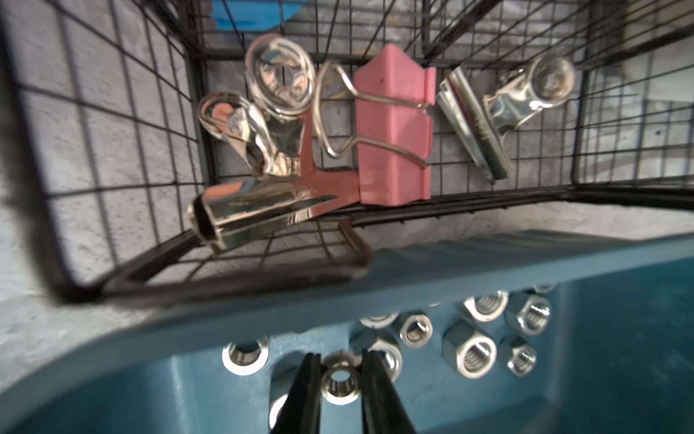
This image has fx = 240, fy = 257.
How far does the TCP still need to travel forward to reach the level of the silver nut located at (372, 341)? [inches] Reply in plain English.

Estimated 0.7 inches.

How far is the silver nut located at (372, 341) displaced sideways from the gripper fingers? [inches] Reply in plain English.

Roughly 0.6 inches right for the silver nut located at (372, 341).

